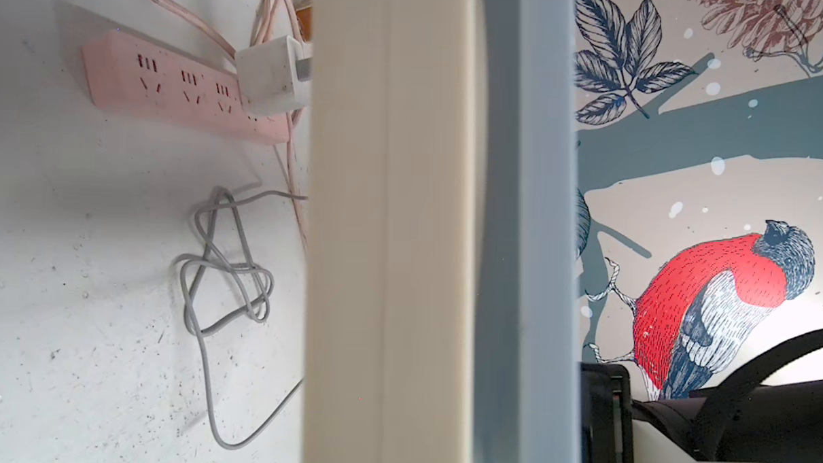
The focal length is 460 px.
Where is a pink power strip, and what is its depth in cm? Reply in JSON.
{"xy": [143, 81], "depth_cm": 31.7}
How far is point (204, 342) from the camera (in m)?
0.391
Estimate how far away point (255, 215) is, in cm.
48.4
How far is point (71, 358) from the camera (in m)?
0.280
